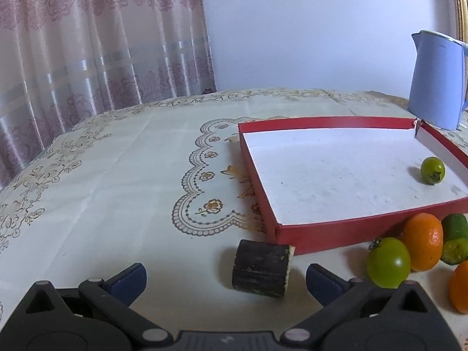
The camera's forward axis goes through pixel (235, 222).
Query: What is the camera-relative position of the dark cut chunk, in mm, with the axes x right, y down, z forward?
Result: [20, 39, 135]
